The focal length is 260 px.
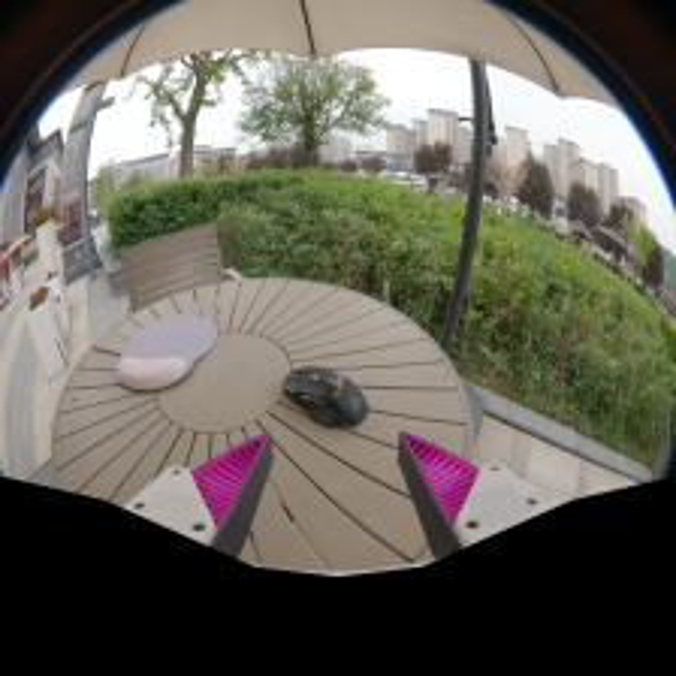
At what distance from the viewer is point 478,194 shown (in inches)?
25.93

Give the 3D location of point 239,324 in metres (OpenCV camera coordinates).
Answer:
(-0.212, -0.027, 0.543)

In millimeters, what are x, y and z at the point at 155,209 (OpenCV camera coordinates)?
(-2335, -1624, 2447)

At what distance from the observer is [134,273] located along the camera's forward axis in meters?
0.878

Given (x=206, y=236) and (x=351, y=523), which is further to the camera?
(x=206, y=236)

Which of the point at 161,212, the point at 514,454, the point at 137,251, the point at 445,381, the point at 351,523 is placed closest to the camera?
the point at 351,523

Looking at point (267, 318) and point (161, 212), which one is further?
point (161, 212)

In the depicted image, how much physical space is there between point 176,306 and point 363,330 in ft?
1.600

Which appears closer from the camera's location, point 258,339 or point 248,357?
point 248,357

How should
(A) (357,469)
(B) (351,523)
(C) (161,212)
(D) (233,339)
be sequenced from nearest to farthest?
(B) (351,523) < (A) (357,469) < (D) (233,339) < (C) (161,212)

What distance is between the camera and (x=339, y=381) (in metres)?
0.367

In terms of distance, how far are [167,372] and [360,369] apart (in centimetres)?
33.6

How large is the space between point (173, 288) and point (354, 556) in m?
1.203

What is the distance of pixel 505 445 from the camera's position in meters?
1.121

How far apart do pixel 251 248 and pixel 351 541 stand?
269.1 centimetres

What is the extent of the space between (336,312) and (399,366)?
0.697 feet

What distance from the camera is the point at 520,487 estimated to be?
77 millimetres

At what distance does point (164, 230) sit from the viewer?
8.898ft

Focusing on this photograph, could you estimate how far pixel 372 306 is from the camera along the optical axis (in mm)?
636

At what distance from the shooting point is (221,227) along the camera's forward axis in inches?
105.60

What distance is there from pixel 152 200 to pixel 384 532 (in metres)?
3.754

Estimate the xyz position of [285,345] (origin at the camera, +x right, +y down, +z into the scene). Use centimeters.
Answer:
(-10.0, 1.6, 49.2)

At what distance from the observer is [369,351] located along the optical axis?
0.491 meters
